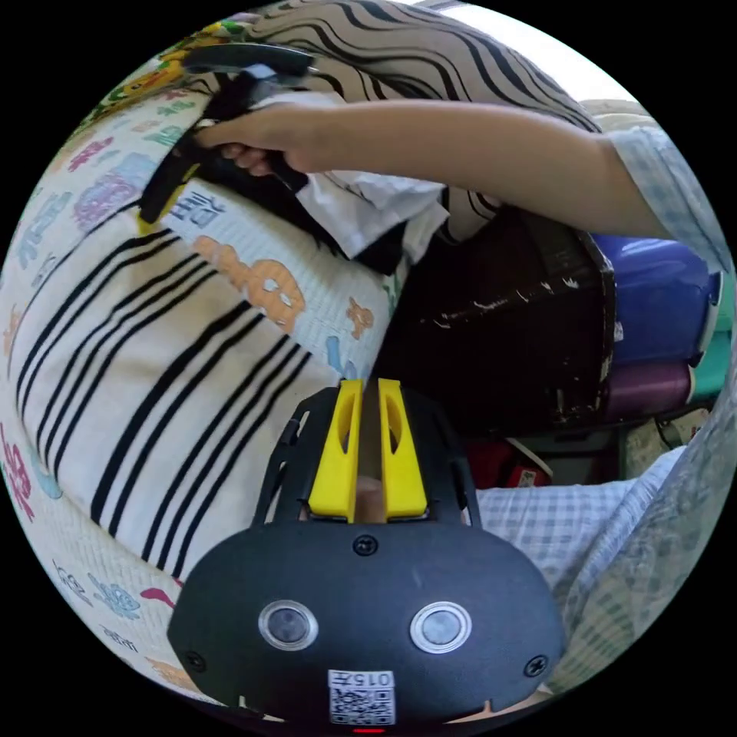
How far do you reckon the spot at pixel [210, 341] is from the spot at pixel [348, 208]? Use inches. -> 9.1 inches
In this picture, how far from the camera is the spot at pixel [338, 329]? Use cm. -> 28.5 centimeters
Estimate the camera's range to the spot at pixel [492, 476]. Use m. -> 0.598 meters
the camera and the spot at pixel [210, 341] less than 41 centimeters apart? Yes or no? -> Yes
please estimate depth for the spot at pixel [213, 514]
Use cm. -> 14.8 centimeters
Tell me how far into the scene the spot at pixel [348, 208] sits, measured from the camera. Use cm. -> 22.9 centimeters
